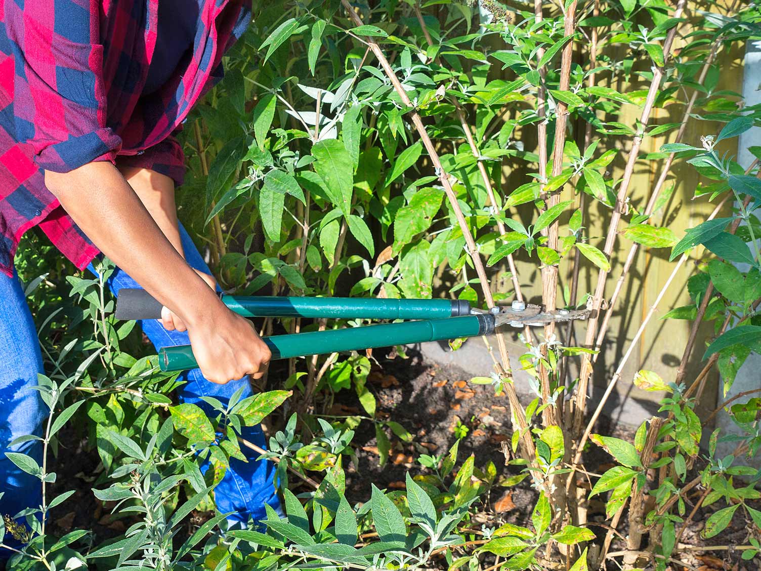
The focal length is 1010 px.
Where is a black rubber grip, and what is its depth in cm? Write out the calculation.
Position in the image: (137, 305)
Edge pixels: (116, 301), (161, 309)
Size in the image = √((161 − 116)² + (309 − 301)²) = 46 px
True size ≈ 5.3 cm
Depth = focal length × true size ÷ size in the image = 1010 × 5.3 ÷ 46 = 116.4 cm
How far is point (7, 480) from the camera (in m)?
1.312
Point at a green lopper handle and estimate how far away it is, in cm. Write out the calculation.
Position in the image: (304, 306)
Edge pixels: (119, 306), (469, 309)
Size in the image = √((469 − 119)² + (309 − 306)²) = 350 px
True size ≈ 43.1 cm
Depth = focal length × true size ÷ size in the image = 1010 × 43.1 ÷ 350 = 124.4 cm
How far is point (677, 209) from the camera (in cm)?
155.3
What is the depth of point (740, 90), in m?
1.422
